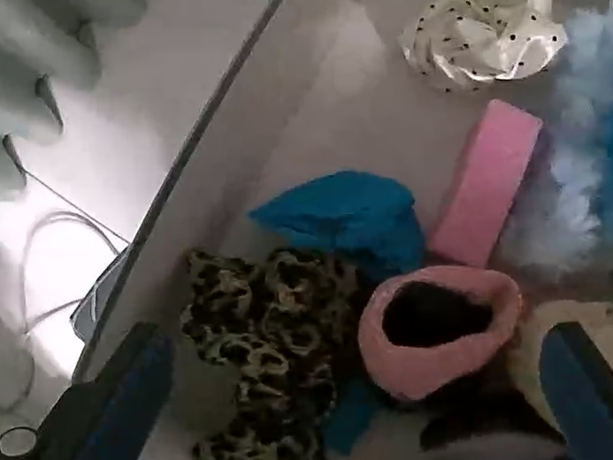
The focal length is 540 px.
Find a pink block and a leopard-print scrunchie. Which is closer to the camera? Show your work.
Pink block: at (488, 180), depth ~ 22.0 cm
Leopard-print scrunchie: at (272, 362), depth ~ 18.2 cm
Comparison: 18.2 < 22.0
Answer: leopard-print scrunchie
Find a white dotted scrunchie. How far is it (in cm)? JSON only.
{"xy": [478, 29], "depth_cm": 21.7}
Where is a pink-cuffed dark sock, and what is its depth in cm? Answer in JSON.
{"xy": [440, 331], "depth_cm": 19.7}
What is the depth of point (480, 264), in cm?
21.6
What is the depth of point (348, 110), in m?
0.268
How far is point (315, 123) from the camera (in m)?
0.267
